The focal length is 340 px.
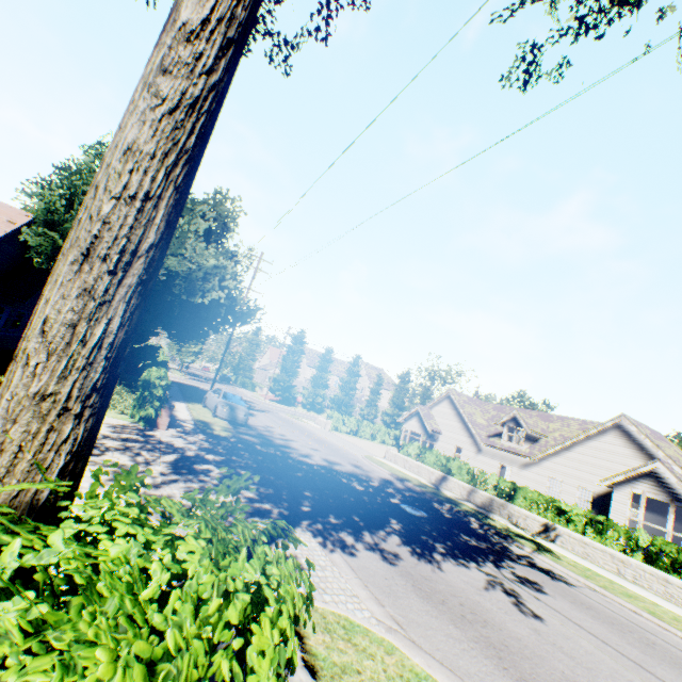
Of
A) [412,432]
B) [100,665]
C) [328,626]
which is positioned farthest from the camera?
[412,432]

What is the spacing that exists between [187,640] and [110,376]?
1.56m

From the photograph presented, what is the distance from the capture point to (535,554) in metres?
12.0

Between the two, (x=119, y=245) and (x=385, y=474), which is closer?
(x=119, y=245)

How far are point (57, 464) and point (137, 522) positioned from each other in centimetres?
58

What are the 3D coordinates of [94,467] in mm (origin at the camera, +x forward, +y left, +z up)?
(7754, 5609, -2871)

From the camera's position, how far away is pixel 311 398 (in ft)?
175

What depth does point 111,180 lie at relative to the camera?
2.06m

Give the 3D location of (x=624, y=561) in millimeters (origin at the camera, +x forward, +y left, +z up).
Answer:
(12578, -10475, -8117)

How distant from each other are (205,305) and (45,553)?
21097 mm

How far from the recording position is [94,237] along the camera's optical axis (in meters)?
2.03

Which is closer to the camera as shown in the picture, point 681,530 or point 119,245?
point 119,245

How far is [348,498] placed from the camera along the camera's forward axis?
1184cm

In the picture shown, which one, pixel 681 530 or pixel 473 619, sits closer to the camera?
pixel 473 619

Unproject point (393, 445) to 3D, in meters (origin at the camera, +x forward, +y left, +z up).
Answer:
(41.09, -6.36, -12.65)

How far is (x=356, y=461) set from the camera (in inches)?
804

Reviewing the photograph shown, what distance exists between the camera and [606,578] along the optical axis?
1167 cm

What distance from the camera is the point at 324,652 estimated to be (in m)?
4.18

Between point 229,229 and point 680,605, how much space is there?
28682 millimetres

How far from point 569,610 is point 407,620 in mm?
5415

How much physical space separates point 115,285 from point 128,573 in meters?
1.56

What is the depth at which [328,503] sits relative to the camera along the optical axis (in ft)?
34.4

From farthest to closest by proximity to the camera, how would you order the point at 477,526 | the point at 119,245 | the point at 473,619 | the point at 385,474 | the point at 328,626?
the point at 385,474 → the point at 477,526 → the point at 473,619 → the point at 328,626 → the point at 119,245
